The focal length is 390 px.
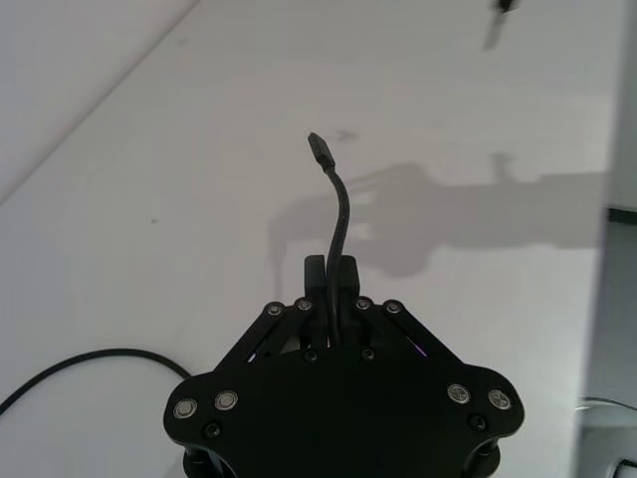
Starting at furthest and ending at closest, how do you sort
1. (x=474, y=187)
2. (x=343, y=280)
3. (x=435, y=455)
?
1. (x=474, y=187)
2. (x=343, y=280)
3. (x=435, y=455)

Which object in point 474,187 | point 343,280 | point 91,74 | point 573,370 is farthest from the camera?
point 91,74

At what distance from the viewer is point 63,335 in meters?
0.25

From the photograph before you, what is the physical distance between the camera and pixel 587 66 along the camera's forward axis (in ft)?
1.25

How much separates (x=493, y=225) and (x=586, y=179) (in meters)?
0.09

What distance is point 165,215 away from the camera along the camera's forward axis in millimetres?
302

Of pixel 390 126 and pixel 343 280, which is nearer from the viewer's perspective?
pixel 343 280

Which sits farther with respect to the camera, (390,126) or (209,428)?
(390,126)

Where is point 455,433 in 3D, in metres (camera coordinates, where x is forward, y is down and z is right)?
(0.095, 0.047, 0.034)

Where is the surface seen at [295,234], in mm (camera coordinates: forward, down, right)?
(287, -4, -16)

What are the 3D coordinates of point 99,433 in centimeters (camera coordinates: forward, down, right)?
(20.9, 10.4, -11.8)

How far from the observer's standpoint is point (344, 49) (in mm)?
430

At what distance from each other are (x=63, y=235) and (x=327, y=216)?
20.1cm

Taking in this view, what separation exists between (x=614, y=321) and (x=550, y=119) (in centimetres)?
69.4

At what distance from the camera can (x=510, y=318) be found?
0.807 feet

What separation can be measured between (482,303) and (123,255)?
24.9 centimetres

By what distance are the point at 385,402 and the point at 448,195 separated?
231 millimetres

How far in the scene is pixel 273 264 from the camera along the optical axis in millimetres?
272

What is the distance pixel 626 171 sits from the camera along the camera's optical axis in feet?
2.80

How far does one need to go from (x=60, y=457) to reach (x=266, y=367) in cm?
16.8

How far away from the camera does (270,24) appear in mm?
476

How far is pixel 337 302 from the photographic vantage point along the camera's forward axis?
0.15 m

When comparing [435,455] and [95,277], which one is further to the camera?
[95,277]
